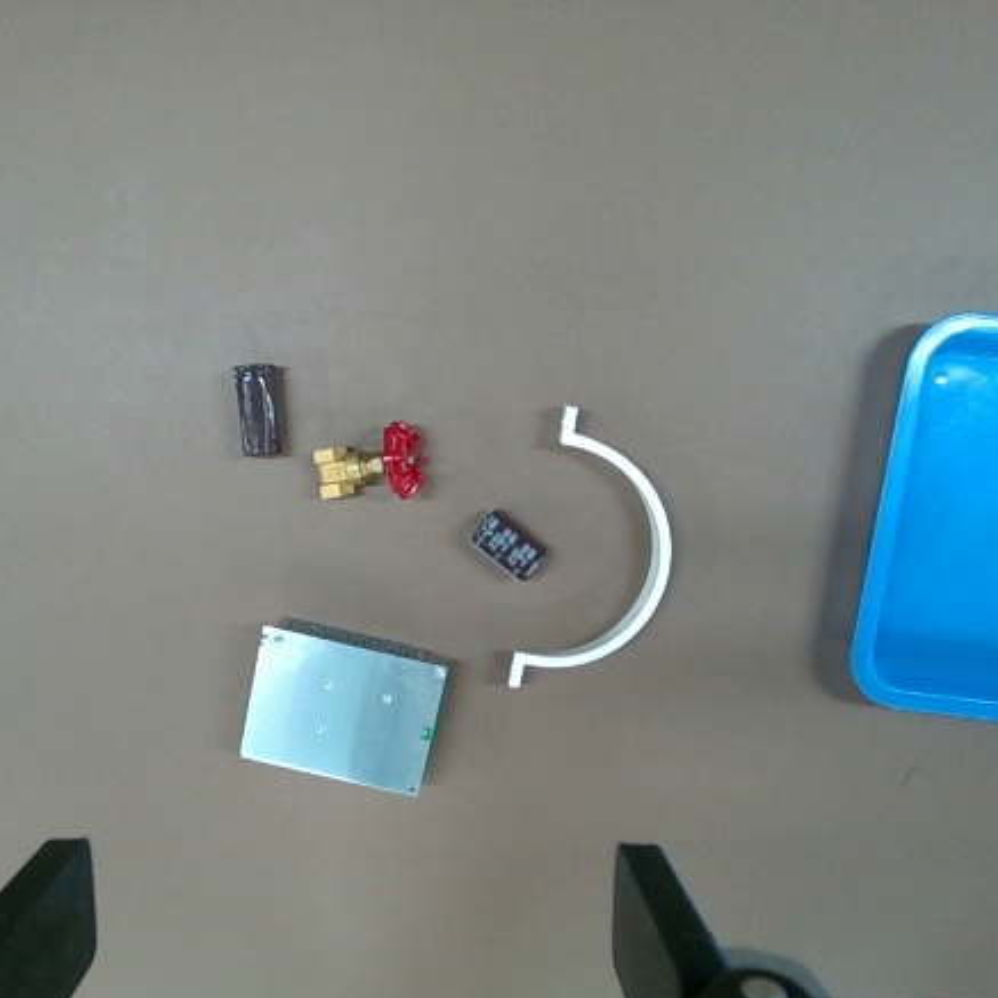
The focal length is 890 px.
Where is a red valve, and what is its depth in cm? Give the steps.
Location: (405, 457)
Edges: (398, 421), (407, 498)
Apparent size = sqrt((407 - 398)**2 + (498 - 421)**2) = 78 px
Actual size ~ 5.1 cm
Distance = focal length * actual size / apparent size = 890 * 5.1 / 78 = 58.2 cm
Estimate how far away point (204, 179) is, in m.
0.601
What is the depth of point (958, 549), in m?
0.609
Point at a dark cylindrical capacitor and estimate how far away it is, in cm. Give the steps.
Location: (256, 382)
Edges: (256, 364), (261, 455)
Apparent size = sqrt((261 - 256)**2 + (455 - 364)**2) = 91 px
Actual size ~ 6.1 cm
Distance = focal length * actual size / apparent size = 890 * 6.1 / 91 = 59.7 cm
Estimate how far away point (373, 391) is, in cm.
61.7
